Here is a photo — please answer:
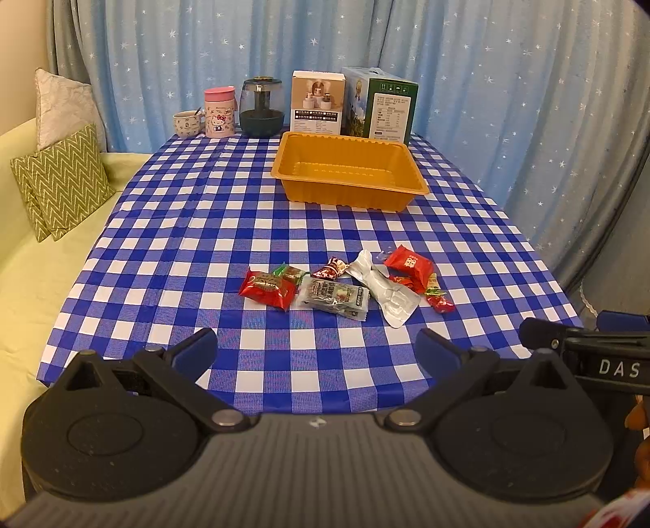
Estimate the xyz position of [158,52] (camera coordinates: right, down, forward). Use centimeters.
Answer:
(-62.5, -80.9, 87.4)

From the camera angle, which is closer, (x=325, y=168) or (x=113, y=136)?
(x=325, y=168)

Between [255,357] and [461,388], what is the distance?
0.273 m

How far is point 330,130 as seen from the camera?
751 mm

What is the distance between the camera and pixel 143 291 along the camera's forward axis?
1.179 ft

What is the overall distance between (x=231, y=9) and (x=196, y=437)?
116.9 cm

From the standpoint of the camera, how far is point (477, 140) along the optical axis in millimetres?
942

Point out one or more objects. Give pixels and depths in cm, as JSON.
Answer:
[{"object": "red pillow pack", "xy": [408, 263], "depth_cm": 39.8}, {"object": "red packet", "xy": [266, 289], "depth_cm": 35.1}, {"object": "blue checked table", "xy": [203, 228], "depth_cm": 47.0}, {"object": "cup", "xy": [186, 123], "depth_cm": 74.3}, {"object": "silver pouch", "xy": [386, 289], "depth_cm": 37.2}, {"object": "pink tumbler", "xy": [219, 112], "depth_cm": 73.6}]

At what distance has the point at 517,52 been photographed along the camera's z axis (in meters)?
0.681

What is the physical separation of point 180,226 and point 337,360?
33.4cm

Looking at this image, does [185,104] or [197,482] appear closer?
[197,482]

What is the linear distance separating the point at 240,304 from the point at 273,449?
12.84 inches

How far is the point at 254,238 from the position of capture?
461 mm

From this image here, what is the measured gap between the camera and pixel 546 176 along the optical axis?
91.2 cm

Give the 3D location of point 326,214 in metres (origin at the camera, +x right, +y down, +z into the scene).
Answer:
(0.016, -0.074, 0.523)

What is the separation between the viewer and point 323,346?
328mm

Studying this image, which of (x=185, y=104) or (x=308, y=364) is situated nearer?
(x=308, y=364)

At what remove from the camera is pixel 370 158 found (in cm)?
64.4
